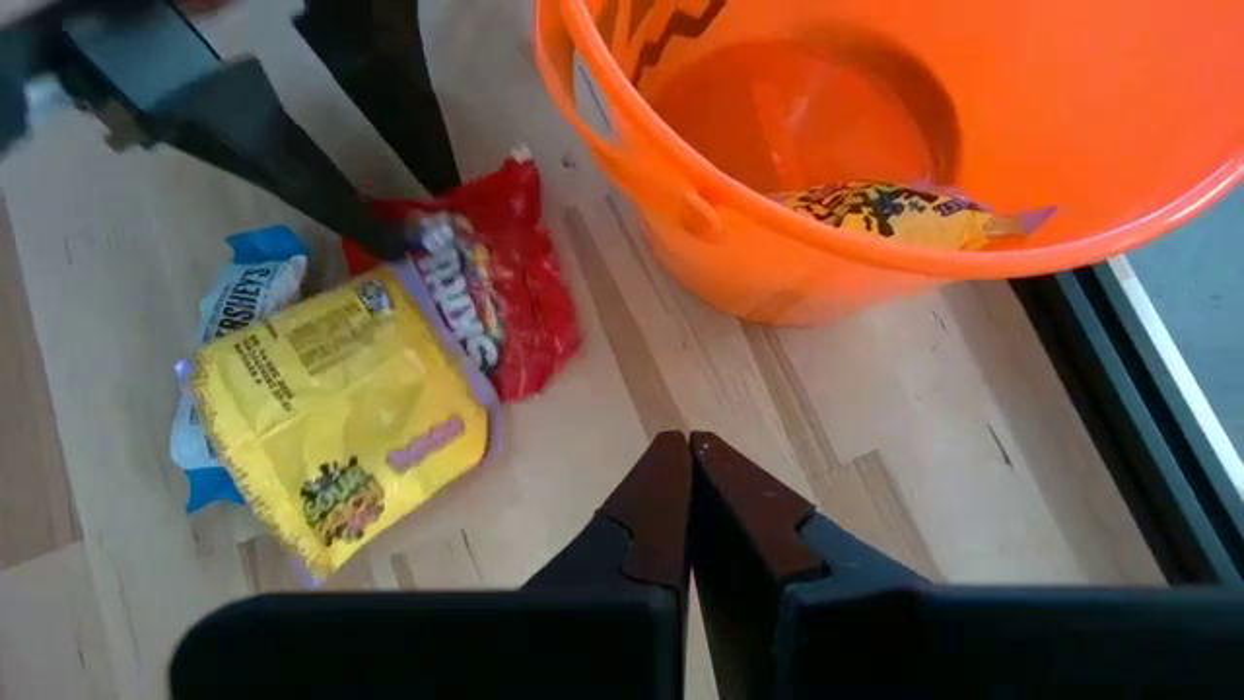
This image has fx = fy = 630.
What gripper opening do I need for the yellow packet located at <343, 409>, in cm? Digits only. 7.0
